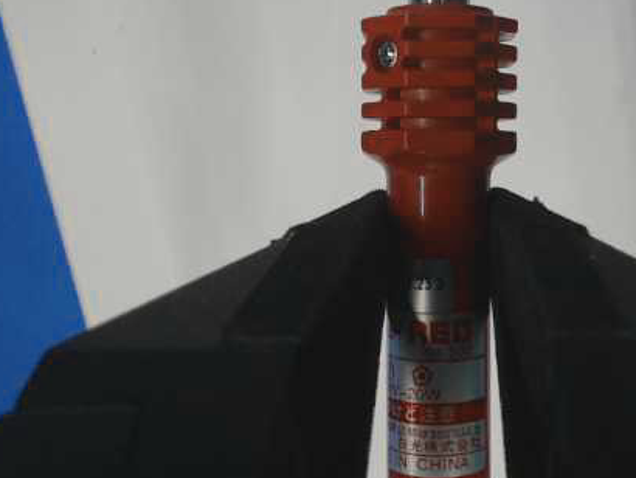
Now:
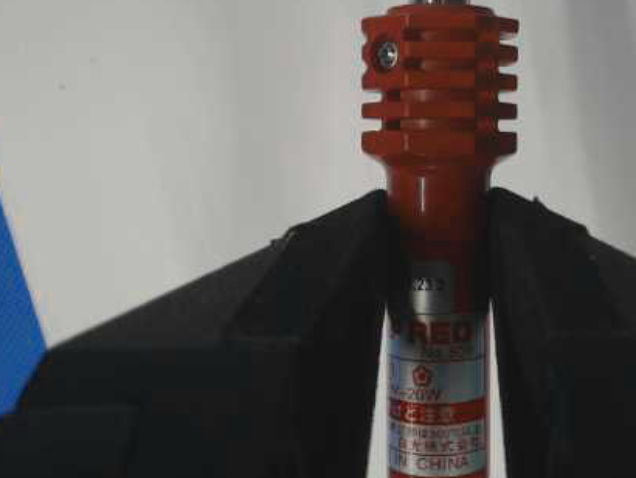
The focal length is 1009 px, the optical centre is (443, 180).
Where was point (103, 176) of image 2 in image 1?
[131, 130]
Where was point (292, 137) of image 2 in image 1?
[298, 94]
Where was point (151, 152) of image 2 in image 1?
[174, 109]
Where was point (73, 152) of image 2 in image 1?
[105, 109]
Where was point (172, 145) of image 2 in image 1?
[193, 102]
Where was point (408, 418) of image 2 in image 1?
moved
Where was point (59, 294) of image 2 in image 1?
[90, 241]
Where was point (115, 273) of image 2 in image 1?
[140, 221]
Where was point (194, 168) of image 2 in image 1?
[212, 123]
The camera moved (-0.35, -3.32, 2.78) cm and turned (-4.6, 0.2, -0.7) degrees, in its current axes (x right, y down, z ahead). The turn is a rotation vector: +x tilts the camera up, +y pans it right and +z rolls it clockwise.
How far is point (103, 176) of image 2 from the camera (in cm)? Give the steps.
Match in image 1: (131, 130)
Lens distortion: small
With the camera's turn undone = (131, 130) rotated by (4.6, -0.2, 0.7) degrees = (126, 44)
Shift in y = 44 - 176 = -132 px
Pixels from centre = 44 - 180 = -136 px
Depth = (focal length · move down - pixels from centre · move ahead) / shift = (1009 · (-3.32) - (-136) · 2.78) / (-132) = (-3349.88 - (-378.08)) / (-132) = -2971.8 / (-132) = 22.5 cm
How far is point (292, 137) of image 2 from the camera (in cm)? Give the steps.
Match in image 1: (298, 94)
Lens distortion: small
With the camera's turn undone = (298, 94) rotated by (4.6, -0.2, 0.7) degrees = (294, 10)
Shift in y = 10 - 137 = -127 px
Pixels from centre = 10 - 180 = -170 px
Depth = (focal length · move down - pixels from centre · move ahead) / shift = (1009 · (-3.32) - (-170) · 2.78) / (-127) = (-3349.88 - (-472.6)) / (-127) = -2877.28 / (-127) = 22.7 cm
